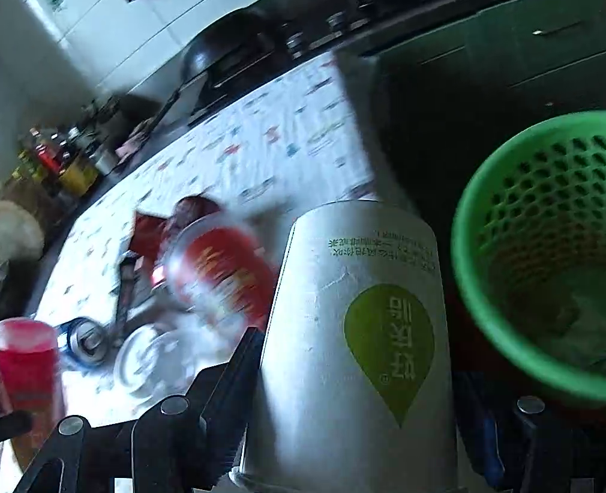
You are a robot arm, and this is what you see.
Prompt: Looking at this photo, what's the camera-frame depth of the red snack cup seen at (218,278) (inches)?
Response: 10.1 in

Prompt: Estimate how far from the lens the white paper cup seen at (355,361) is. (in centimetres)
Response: 8.3 cm

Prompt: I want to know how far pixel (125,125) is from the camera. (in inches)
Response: 44.9 in

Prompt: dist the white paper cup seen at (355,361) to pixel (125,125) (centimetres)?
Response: 131.3 cm

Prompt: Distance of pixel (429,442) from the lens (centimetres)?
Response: 7.6 cm

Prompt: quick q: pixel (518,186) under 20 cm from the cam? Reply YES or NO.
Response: NO

